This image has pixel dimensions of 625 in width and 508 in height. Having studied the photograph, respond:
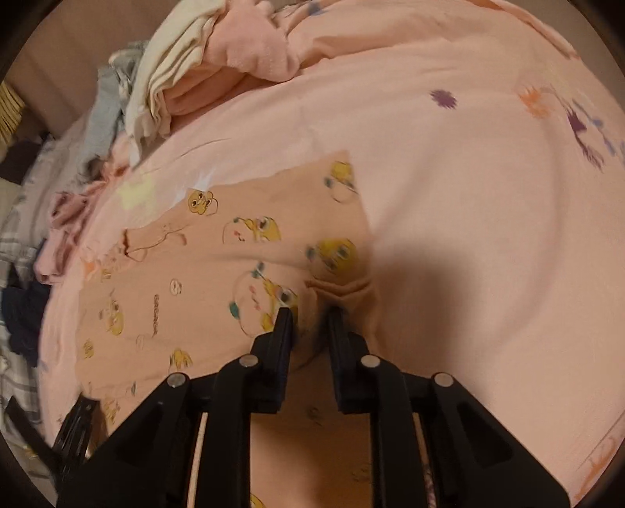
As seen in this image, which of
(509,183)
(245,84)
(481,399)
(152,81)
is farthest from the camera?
(245,84)

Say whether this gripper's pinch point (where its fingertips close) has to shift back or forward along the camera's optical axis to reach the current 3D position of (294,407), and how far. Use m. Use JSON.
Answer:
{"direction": "back", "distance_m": 0.021}

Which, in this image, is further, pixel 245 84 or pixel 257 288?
pixel 245 84

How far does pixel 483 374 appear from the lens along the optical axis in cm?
8.8

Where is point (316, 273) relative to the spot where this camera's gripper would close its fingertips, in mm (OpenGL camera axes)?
(1, 26, -4)

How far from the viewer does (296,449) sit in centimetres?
9.8

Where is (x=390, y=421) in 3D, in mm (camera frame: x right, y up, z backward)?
(21, -45, -51)

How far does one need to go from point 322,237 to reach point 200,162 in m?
0.16

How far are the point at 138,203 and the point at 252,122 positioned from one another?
167mm

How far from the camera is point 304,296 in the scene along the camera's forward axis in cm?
12.7

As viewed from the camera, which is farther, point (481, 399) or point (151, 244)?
point (151, 244)

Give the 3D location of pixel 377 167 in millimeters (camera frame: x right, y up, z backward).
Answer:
(43, 58, -149)

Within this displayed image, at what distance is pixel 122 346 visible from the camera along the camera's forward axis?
0.15 metres

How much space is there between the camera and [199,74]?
18.4 cm

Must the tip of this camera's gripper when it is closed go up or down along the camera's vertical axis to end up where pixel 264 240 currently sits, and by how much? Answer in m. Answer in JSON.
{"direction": "up", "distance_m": 0.046}

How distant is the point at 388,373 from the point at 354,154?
142 mm

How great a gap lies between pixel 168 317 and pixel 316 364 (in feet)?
0.39

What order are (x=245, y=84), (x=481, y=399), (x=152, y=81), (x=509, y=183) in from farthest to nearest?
(x=245, y=84)
(x=152, y=81)
(x=509, y=183)
(x=481, y=399)

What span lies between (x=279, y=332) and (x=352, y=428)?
0.211ft

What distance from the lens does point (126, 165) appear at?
0.949ft

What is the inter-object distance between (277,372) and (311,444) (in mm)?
64

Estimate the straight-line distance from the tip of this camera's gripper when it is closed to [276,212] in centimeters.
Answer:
7.6

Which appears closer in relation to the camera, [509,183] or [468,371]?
[468,371]

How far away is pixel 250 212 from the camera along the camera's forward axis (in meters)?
0.17

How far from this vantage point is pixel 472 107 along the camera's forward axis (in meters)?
0.15

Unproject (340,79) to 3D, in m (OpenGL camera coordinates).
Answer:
(0.028, 0.179, -0.196)

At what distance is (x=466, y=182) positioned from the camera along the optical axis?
0.13 metres
